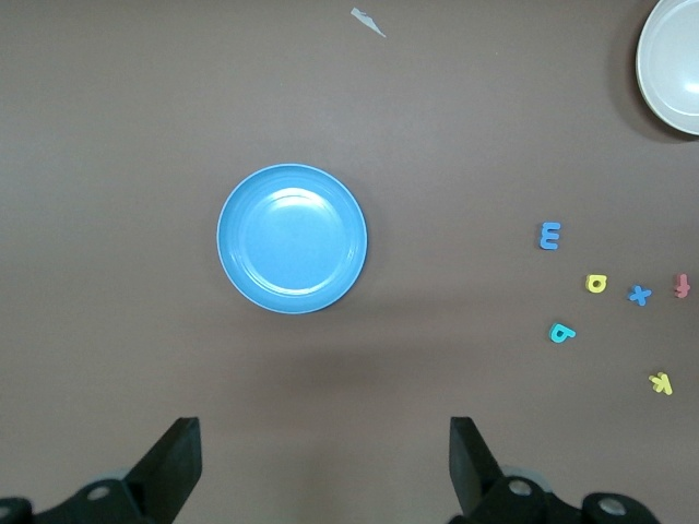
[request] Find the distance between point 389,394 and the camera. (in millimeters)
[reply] About 607 millimeters.
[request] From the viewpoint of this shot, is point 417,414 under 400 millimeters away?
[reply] No.
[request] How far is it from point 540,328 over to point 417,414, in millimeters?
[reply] About 213 millimeters.
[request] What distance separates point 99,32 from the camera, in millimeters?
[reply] About 545 millimeters.
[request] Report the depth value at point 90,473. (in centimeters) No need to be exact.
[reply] About 63 centimeters.
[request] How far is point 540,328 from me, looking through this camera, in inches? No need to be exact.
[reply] About 23 inches.
